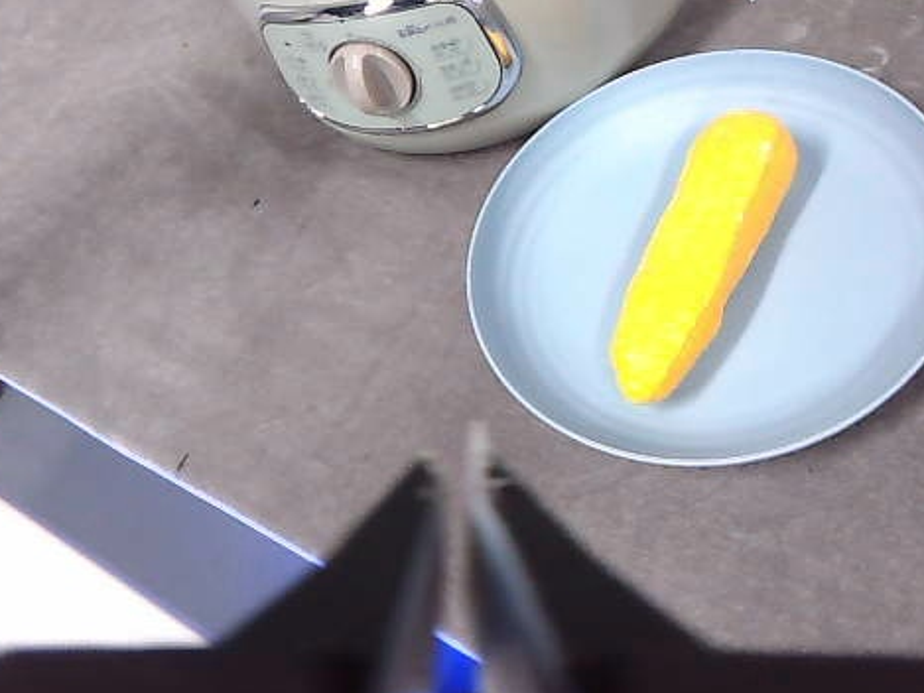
[request] Trading the positions of the knob at (375,79) and the yellow corn at (743,160), which of them, the yellow corn at (743,160) or the knob at (375,79), moves to the left?
[reply] the yellow corn
[request] From the camera's view, does putting your hand on the right side of the yellow corn at (743,160) and pushing move the yellow corn at (743,160) toward the knob at (375,79)?
[reply] yes
[request] In a left-right mirrored copy of this photo, which side shows the plate at (848,296), right or left?
[reply] left
[request] At the same range, which of the plate at (848,296) or the knob at (375,79) would return more points to a depth camera?
[reply] the plate
